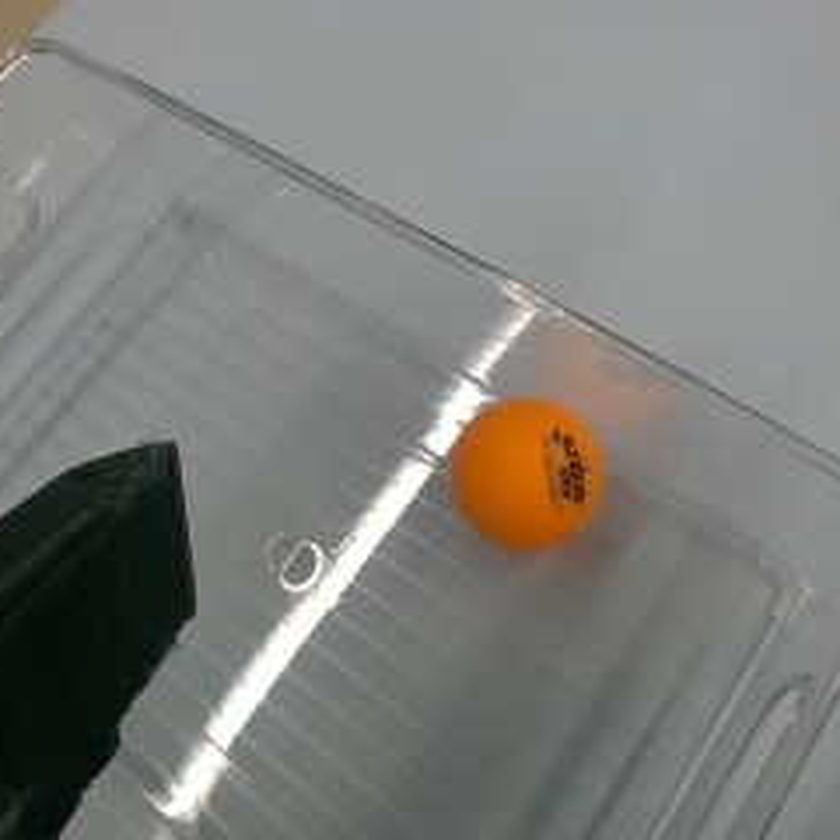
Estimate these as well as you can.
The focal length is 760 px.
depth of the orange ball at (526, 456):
19.0 cm
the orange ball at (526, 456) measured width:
3.8 cm
